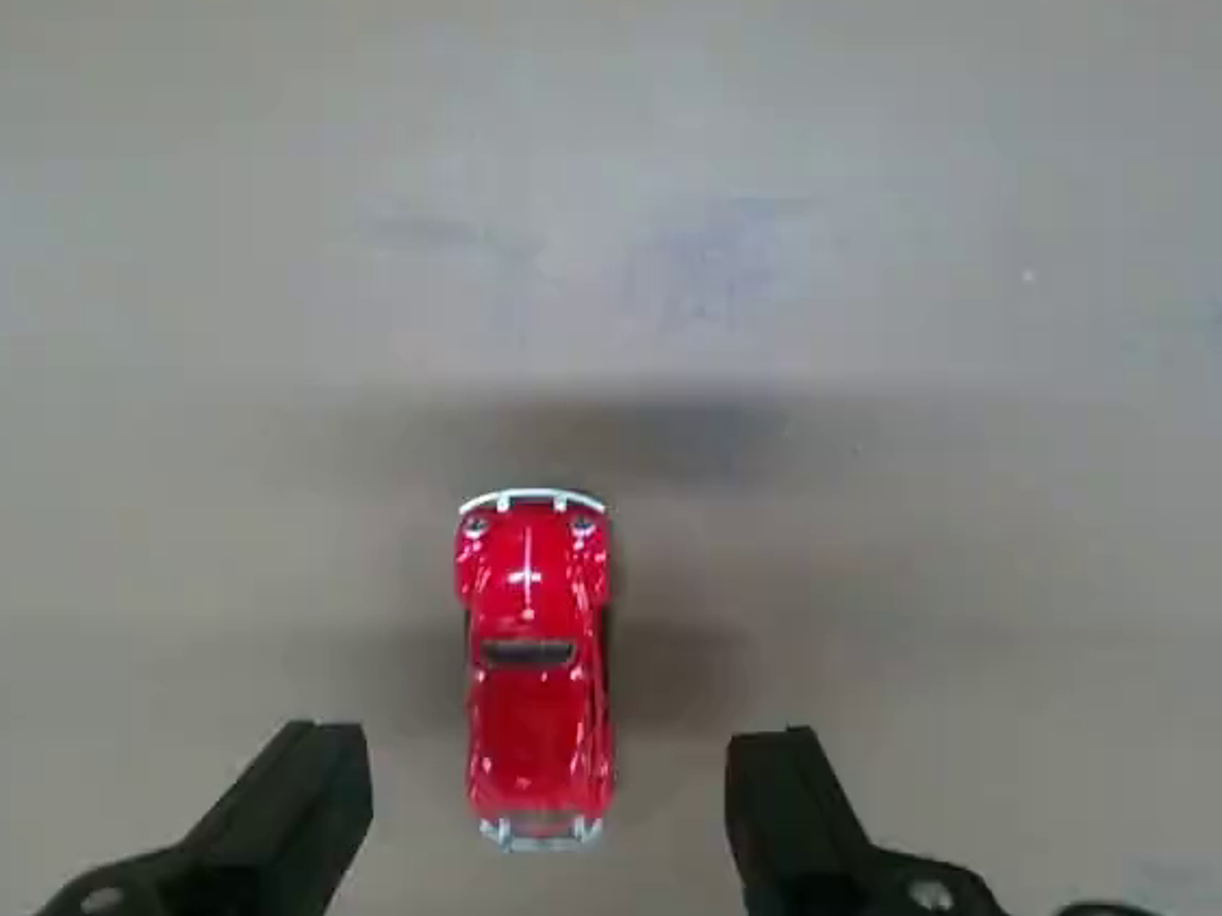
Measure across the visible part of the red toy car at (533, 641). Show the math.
Real size ≈ 11.4 cm
Edges: (532, 489), (535, 847)
Apparent size = sqrt((535 - 532)^2 + (847 - 489)^2) = 358 px
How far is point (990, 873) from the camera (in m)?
0.279
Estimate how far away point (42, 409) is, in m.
0.259
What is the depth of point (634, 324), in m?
0.249
